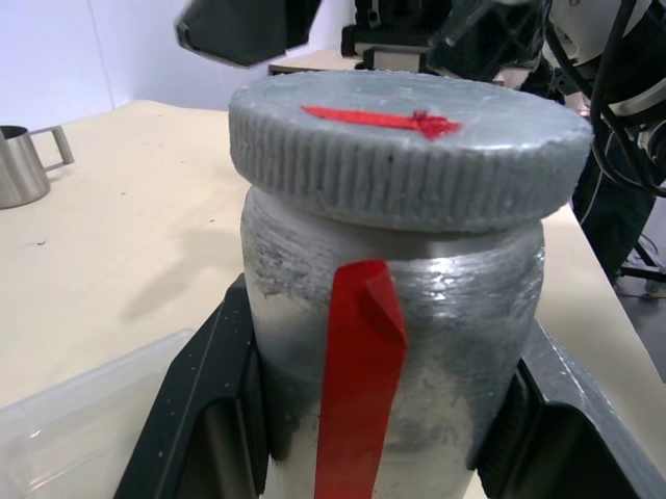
From the viewpoint of this photo, the spot at [599, 440] is 5.5 cm away.
Measured from the camera, the farther of the spot at [366, 476] and the spot at [141, 305] is the spot at [141, 305].
Between the spot at [18, 206] and the spot at [533, 361], the one that comes first in depth is the spot at [533, 361].
Taking depth into account, the spot at [252, 362] and the spot at [366, 476] are 2.5 cm apart.
The depth of the spot at [480, 412] is 6.1 cm.
